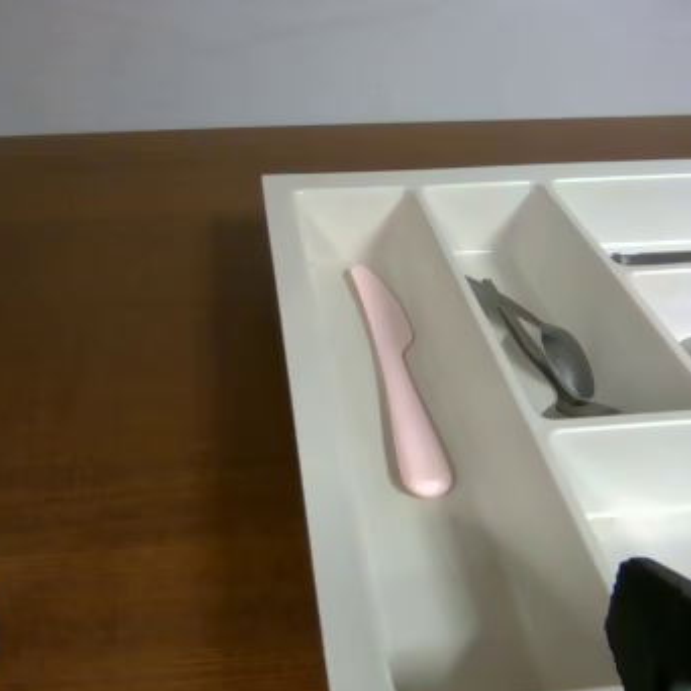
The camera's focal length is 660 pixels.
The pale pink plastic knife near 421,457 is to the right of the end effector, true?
yes

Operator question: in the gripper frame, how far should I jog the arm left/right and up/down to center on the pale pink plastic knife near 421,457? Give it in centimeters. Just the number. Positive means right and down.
(5.3, 9.8)

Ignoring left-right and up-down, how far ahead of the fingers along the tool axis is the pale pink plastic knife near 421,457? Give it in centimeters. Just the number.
18.1

